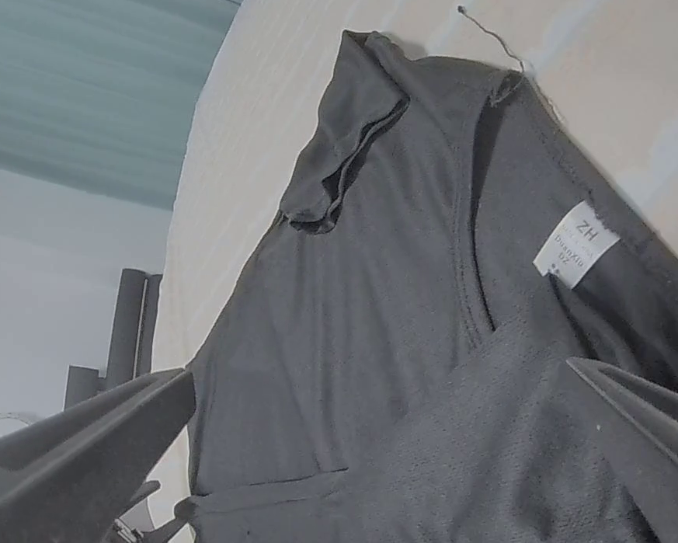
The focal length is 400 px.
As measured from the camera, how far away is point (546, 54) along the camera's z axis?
14.8cm

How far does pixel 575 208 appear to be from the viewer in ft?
0.433

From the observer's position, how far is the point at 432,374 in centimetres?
19.0

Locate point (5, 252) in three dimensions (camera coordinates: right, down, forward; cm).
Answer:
(-202.5, -1.0, 209.0)

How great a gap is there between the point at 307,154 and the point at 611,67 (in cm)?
23.9

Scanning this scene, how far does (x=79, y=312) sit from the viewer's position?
7.464 ft

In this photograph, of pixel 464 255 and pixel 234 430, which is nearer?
pixel 464 255

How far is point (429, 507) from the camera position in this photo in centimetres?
16.6

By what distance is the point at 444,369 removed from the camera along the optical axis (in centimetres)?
18.4

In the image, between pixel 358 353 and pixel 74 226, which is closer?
pixel 358 353

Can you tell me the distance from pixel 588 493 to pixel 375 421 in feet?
0.407

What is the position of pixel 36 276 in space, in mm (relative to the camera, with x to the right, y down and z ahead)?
(-1828, 119, 2174)

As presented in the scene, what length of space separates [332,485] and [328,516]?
21mm

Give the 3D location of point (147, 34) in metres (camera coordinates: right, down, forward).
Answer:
(-0.875, -0.998, 1.490)

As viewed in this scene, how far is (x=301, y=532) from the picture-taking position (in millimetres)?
262

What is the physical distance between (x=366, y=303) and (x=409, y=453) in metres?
0.090

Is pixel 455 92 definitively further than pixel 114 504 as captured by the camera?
Yes

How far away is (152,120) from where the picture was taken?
6.473 ft

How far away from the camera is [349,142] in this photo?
0.850 ft

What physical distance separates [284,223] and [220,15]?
5.102 ft

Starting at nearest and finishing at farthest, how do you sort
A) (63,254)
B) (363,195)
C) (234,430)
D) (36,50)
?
1. (363,195)
2. (234,430)
3. (36,50)
4. (63,254)

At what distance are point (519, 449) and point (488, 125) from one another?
136 mm

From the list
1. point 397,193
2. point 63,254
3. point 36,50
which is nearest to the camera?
point 397,193
